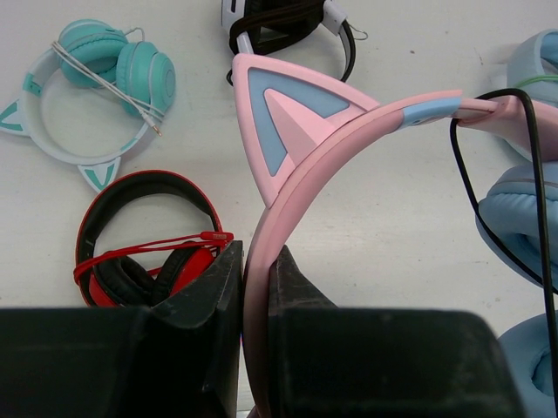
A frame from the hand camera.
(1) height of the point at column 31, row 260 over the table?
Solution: 0.0 centimeters.
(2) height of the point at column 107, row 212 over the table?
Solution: 1.9 centimeters.
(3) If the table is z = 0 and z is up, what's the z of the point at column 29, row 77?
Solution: 3.9 centimeters.
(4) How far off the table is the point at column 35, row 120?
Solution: 1.9 centimeters.
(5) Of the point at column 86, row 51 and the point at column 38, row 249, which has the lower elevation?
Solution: The point at column 38, row 249.
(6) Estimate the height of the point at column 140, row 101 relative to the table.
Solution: 5.7 centimeters.
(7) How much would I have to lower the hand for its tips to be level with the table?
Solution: 28.0 centimeters.
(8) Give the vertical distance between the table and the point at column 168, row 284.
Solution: 8.5 centimeters.
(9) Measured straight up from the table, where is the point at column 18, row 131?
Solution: 2.5 centimeters.
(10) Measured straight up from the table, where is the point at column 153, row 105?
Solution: 4.8 centimeters.
